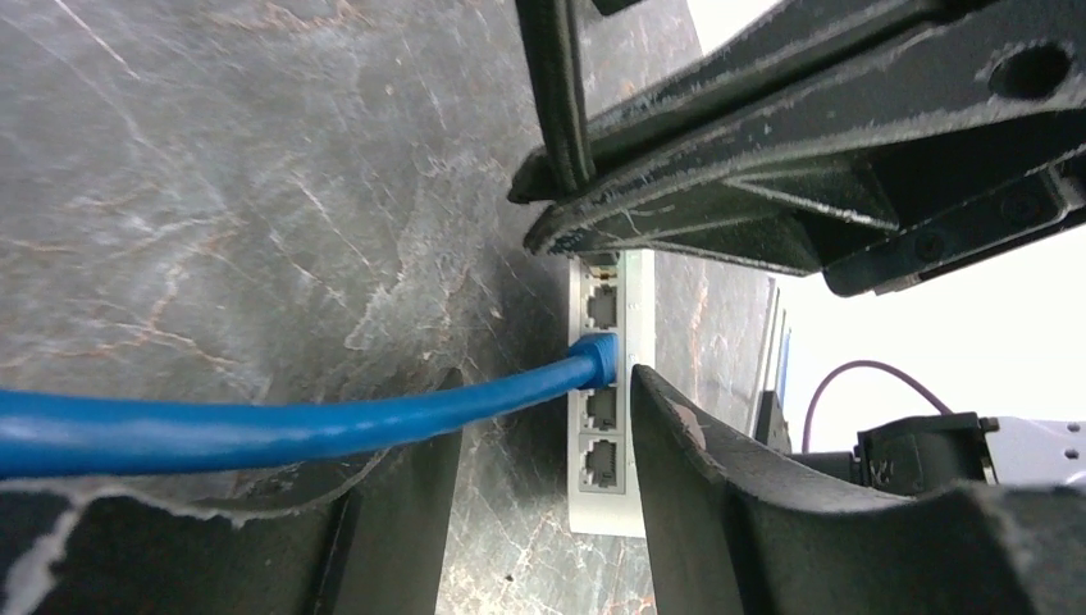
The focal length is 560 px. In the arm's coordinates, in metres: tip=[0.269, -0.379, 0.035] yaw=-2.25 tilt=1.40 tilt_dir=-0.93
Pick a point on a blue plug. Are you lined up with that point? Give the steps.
Blue plug: at (597, 360)
Where the gripper would land if lowered vertically: (544, 378)
Gap right in the picture ≈ 0.004 m
Gap up in the picture ≈ 0.003 m
Picture right, in the arm's axes = (cos(yaw), sin(yaw)) = (cos(-2.25), sin(-2.25)) = (-0.628, -0.778)
Picture up, in the arm's axes = (-sin(yaw), cos(yaw)) = (0.778, -0.628)
Move = gap right · picture right + gap up · picture up = 0.004 · (-0.628, -0.778) + 0.003 · (0.778, -0.628) = (0.000, -0.005) m
Goal = tip + move = (0.269, -0.379) + (0.000, -0.005) = (0.269, -0.384) m
Length of the move = √(0.000² + (-0.005)²) = 0.005 m
Lined up (within 0.02 m)? 0.005 < 0.02, so yes
